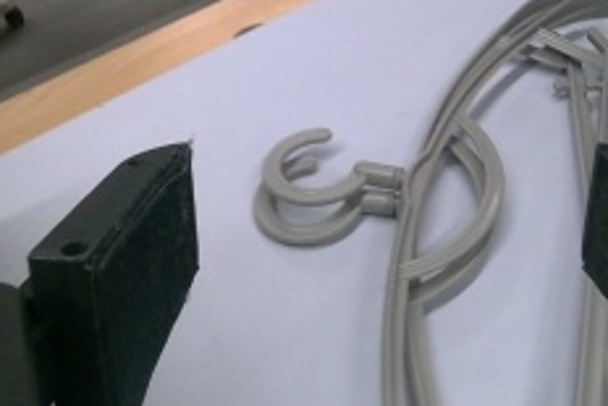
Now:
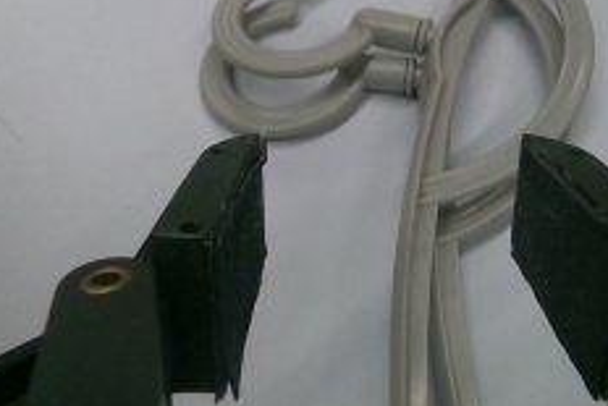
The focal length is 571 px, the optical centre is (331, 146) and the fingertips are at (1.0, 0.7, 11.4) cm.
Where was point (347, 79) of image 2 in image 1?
[350, 206]
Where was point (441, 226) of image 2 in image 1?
[411, 295]
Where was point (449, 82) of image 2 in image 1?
[415, 204]
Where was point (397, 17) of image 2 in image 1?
[381, 166]
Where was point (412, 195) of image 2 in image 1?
[392, 273]
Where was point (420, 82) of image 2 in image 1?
[397, 206]
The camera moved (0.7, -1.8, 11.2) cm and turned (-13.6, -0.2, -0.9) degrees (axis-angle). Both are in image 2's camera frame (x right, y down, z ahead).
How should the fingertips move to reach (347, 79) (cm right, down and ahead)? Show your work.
Same point in image 1: (350, 206)
Lens distortion: small
Without the rotation = (350, 206) rotated by (13.6, 0.2, 0.9) degrees = (352, 70)
Shift in y = 70 - 79 = -9 px, too small to triangulate
Estimated depth ≈ 20.4 cm
Right of the camera = (x - centre x) * depth / focal length = (347 - 331) * 20.4 / 571 = 0.6 cm
Down from the camera = (y - centre y) * depth / focal length = (79 - 146) * 20.4 / 571 = -2.4 cm
From the fingertips = (right, down, depth) - fingertips = (0.6, -2.4, 20.4) - (1.0, 0.7, 11.4) = (-0.4, -3.1, 9.0) cm
Between the fingers? no
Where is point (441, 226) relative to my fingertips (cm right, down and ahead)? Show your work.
Same point in image 1: (411, 295)
Lens distortion: small
Without the rotation = (411, 295) rotated by (13.6, 0.2, 0.9) degrees = (409, 157)
Shift in y = 157 - 226 = -69 px
Pixels from centre = 157 - 146 = 11 px
Depth = (focal length * move down - pixels from centre * move ahead) / shift = (571 * (-1.8) - 11 * 11.2) / (-69) = (-1027.8 - 123.2) / (-69) = -1151 / (-69) = 16.7 cm
Right of the camera = (x - centre x) * depth / focal length = (441 - 331) * 16.7 / 571 = 3.2 cm
Down from the camera = (y - centre y) * depth / focal length = (226 - 146) * 16.7 / 571 = 2.3 cm
From the fingertips = (right, down, depth) - fingertips = (3.2, 2.3, 16.7) - (1.0, 0.7, 11.4) = (2.2, 1.6, 5.3) cm
Between the fingers? no
